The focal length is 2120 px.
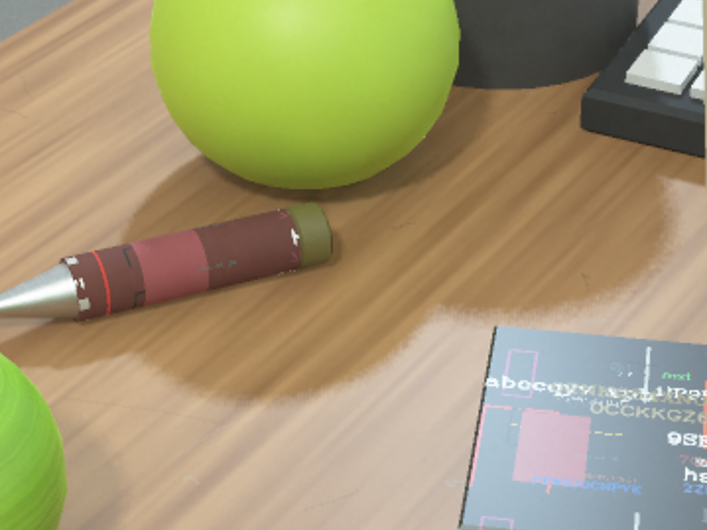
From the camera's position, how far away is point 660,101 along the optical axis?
0.58 meters

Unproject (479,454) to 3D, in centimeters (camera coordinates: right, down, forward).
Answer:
(2.5, 3.8, 42.9)

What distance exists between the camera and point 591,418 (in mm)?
439

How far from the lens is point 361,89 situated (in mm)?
526

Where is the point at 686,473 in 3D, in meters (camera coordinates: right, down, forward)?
(0.067, 0.042, 0.424)

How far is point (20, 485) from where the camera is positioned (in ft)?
1.32

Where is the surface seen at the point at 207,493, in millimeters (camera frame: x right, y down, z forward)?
(-31, 49, 463)

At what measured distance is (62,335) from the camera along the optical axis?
51.2 cm

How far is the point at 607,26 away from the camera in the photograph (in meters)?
0.62

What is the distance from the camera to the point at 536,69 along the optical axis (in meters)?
0.61

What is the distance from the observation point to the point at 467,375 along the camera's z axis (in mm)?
499

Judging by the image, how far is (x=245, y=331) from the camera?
51.3 centimetres
